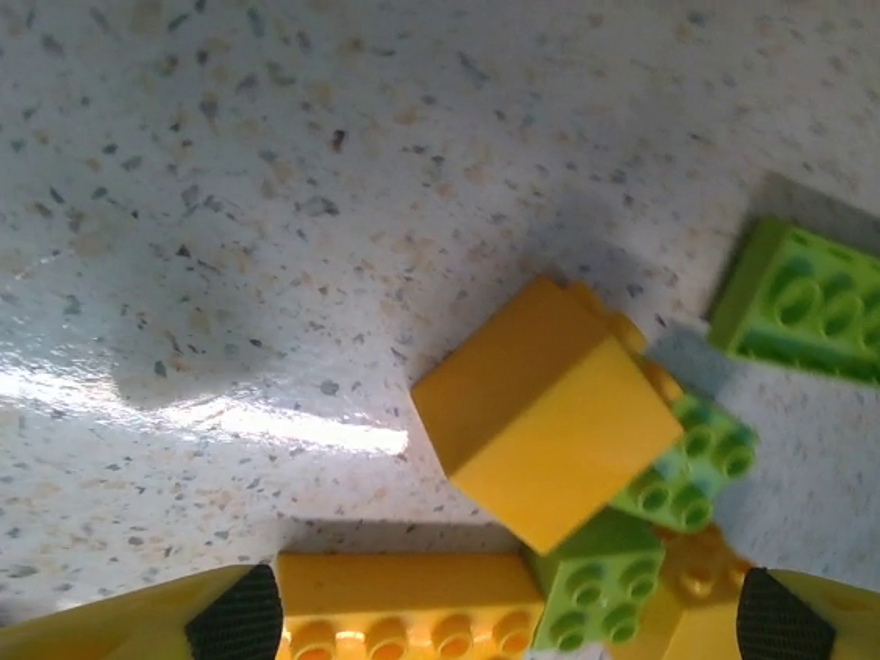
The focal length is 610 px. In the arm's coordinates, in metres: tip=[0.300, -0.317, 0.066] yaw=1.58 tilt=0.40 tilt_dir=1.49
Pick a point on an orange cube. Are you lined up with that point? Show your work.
Orange cube: pixel (540, 410)
Spot straight below the gripper: (463, 509)
Offset right in the image: about 0.015 m
Offset up in the image: about 0.018 m
Image right, in the arm's axes = (cos(yaw), sin(yaw)) = (cos(1.58), sin(1.58)) = (-0.009, 1.000)
Image up, in the arm's axes = (-sin(yaw), cos(yaw)) = (-1.000, -0.009)
Move = offset right * image right + offset up * image up = 0.015 * (-0.009, 1.000) + 0.018 * (-1.000, -0.009) = (-0.018, 0.015) m
Target = tip + move = (0.300, -0.317) + (-0.018, 0.015) = (0.282, -0.302) m
Distance to move = sqrt((-0.018)^2 + 0.015^2) = 0.023 m
Lined up (within 0.02 m)? 0.023 >= 0.02, so no
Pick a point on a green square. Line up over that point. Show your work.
Green square: pixel (602, 576)
Spot straight below the gripper: (463, 509)
Offset right in the image: about 0.039 m
Offset up in the image: about -0.044 m
Image right, in the arm's axes = (cos(yaw), sin(yaw)) = (cos(1.58), sin(1.58)) = (-0.009, 1.000)
Image up, in the arm's axes = (-sin(yaw), cos(yaw)) = (-1.000, -0.009)
Move = offset right * image right + offset up * image up = 0.039 * (-0.009, 1.000) + (-0.044) * (-1.000, -0.009) = (0.044, 0.039) m
Target = tip + move = (0.300, -0.317) + (0.044, 0.039) = (0.344, -0.278) m
Distance to move = sqrt(0.044^2 + 0.039^2) = 0.059 m
Lined up before moving (within 0.02 m)? 0.059 >= 0.02, so no
